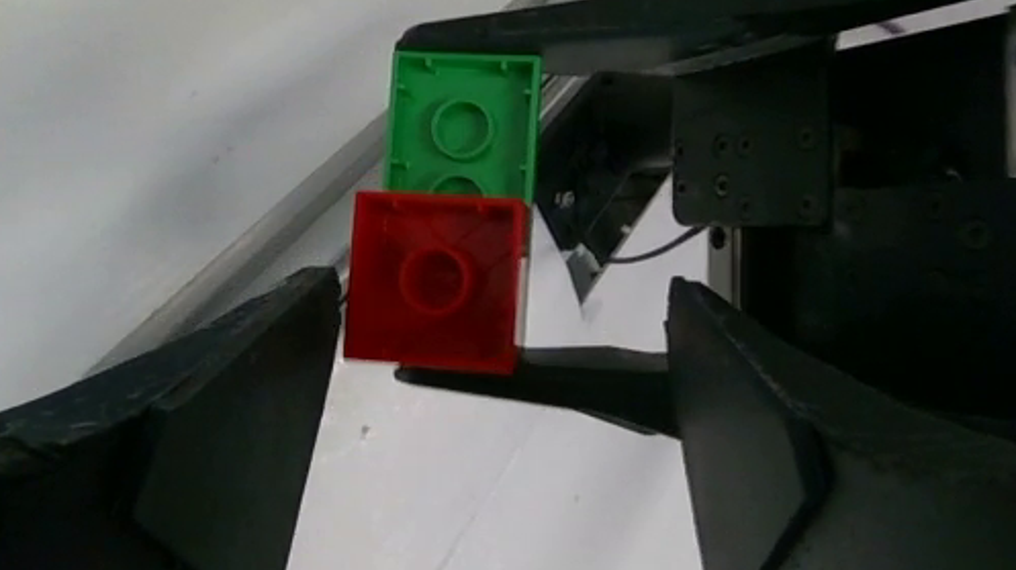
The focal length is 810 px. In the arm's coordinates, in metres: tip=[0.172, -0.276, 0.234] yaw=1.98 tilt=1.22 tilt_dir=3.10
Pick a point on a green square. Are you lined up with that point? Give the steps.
Green square: pixel (463, 111)
Going straight down, the gripper lands at: (488, 291)
Error right in the picture ≈ 0.008 m (as if seen from straight overhead; perspective puts the point's pixel left of the landing spot)
Error up in the picture ≈ 0.039 m
Picture right, in the arm's axes = (cos(yaw), sin(yaw)) = (cos(1.98), sin(1.98)) = (-0.398, 0.917)
Picture up, in the arm's axes = (-sin(yaw), cos(yaw)) = (-0.917, -0.398)
Move = error right * picture right + error up * picture up = 0.008 * (-0.398, 0.917) + 0.039 * (-0.917, -0.398) = (-0.039, -0.008) m
New position = tip + move = (0.172, -0.276) + (-0.039, -0.008) = (0.133, -0.284) m
Distance to move = sqrt((-0.039)^2 + (-0.008)^2) = 0.040 m
Lined up (within 0.02 m)? 0.040 >= 0.02, so no
